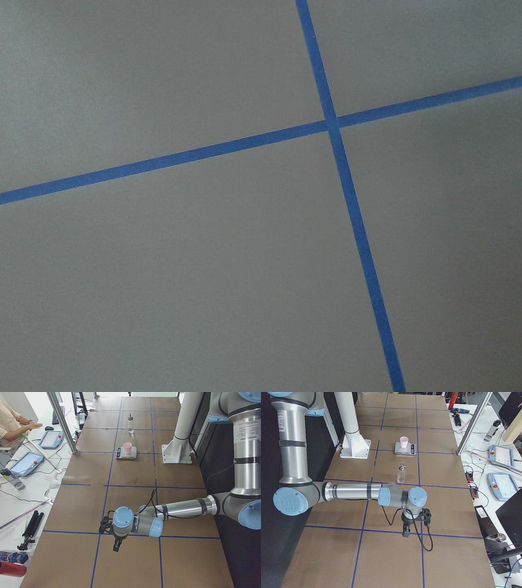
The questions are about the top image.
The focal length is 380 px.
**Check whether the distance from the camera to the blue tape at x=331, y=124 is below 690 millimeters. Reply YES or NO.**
YES

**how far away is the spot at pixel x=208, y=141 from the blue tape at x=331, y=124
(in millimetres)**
109 millimeters or so.

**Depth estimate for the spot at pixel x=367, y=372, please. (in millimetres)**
I'd say 314 millimeters.

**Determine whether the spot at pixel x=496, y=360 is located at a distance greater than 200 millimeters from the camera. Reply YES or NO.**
YES

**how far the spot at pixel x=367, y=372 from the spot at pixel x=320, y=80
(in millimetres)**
252 millimeters or so.

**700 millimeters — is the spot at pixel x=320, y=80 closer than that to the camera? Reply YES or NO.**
YES

